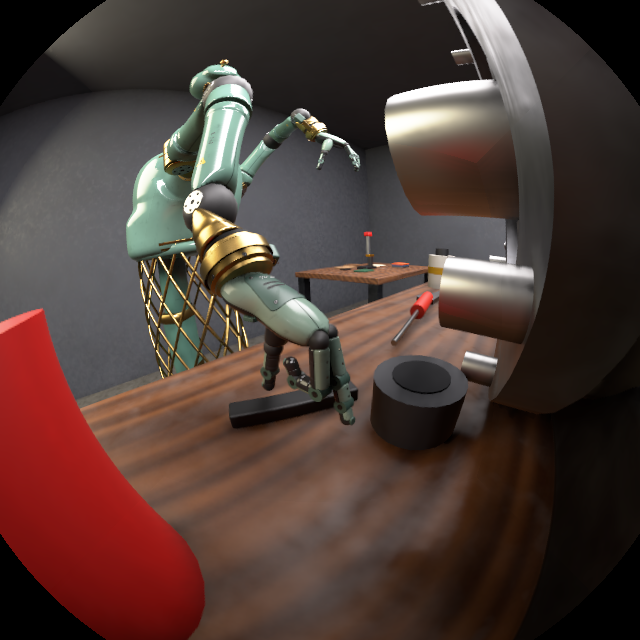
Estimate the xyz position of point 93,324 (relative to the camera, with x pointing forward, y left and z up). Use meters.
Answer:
(1.361, 2.015, -0.040)

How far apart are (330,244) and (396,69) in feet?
8.610

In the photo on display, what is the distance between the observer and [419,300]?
54.4 centimetres

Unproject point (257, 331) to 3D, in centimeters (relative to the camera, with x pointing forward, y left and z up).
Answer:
(274.9, 76.0, -14.0)

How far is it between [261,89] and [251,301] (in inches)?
118.87

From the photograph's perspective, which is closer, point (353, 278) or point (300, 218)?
point (353, 278)

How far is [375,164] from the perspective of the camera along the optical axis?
356.0 cm

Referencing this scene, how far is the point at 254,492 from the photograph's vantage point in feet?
0.451

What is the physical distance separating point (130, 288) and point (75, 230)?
80.2 cm

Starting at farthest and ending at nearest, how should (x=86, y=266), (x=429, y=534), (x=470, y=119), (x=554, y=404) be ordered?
(x=86, y=266) → (x=470, y=119) → (x=429, y=534) → (x=554, y=404)

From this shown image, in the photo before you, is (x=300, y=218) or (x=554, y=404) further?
(x=300, y=218)

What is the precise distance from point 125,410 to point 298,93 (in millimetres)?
3192

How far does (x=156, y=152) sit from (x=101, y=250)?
1.055 m

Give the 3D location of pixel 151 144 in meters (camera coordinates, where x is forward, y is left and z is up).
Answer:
(1.334, 1.607, 1.674)

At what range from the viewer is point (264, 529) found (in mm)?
107

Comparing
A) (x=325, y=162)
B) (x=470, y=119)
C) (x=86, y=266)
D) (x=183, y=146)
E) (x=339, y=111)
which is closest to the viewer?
(x=470, y=119)

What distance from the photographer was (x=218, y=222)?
164 mm

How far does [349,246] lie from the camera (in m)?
3.733

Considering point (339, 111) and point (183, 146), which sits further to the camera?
point (339, 111)

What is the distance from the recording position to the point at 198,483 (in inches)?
5.42

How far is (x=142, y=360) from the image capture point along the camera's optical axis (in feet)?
5.811

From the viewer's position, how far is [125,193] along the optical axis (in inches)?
52.51

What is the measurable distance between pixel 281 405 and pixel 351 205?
13.017 feet
